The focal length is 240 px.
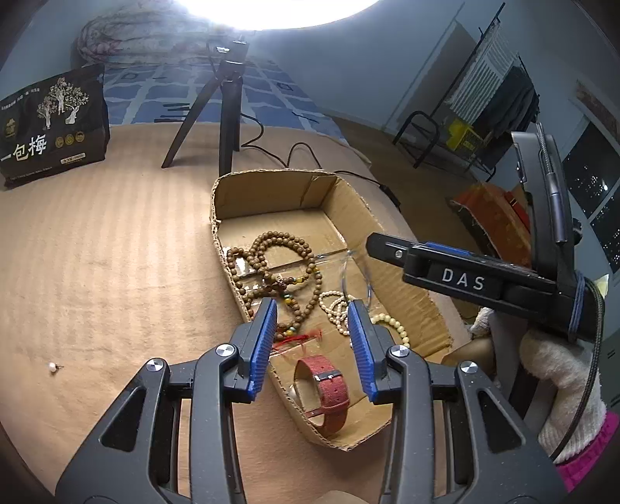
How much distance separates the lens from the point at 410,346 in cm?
24.2

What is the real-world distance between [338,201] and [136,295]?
0.263m

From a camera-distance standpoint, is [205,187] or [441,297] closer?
[205,187]

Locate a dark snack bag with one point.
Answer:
(54, 124)

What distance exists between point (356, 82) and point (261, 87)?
1144 millimetres

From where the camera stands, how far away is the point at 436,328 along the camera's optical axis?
217 mm

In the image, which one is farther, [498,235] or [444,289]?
[498,235]

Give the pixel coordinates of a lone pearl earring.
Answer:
[53,367]

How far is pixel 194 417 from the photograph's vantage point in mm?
45

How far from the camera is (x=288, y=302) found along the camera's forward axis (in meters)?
0.222

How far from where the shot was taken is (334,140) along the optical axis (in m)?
0.530

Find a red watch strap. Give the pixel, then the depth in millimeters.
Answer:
(329, 392), 134 millimeters

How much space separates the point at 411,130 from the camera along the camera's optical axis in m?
1.928

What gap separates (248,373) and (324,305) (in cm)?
17.9

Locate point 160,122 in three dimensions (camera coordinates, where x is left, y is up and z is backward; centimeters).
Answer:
(28.0, 22.6, -33.6)

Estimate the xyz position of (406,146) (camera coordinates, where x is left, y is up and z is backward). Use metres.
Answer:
(-0.813, 0.826, -1.787)

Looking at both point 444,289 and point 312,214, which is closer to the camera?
point 444,289

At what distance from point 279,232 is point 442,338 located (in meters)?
0.222

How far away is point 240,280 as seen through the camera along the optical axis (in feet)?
0.736

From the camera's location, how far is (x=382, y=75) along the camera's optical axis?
1.429 m
